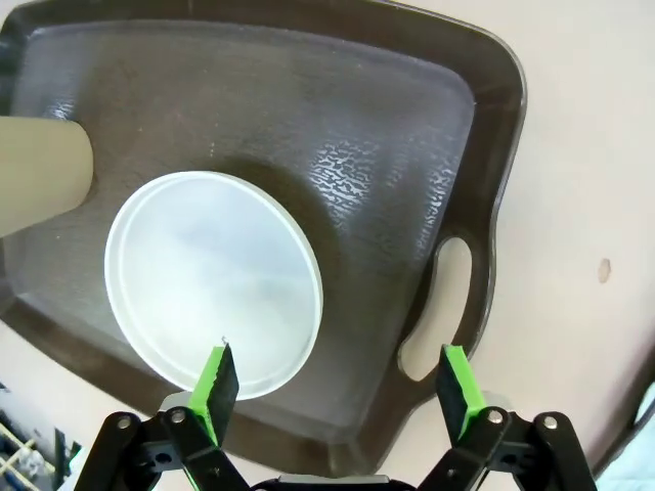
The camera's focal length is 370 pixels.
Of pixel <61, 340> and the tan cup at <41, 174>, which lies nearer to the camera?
the tan cup at <41, 174>
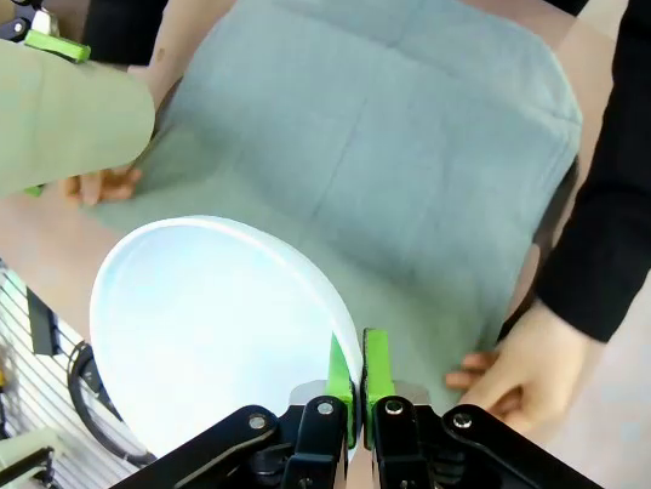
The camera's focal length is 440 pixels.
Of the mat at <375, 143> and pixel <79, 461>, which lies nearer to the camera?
the mat at <375, 143>
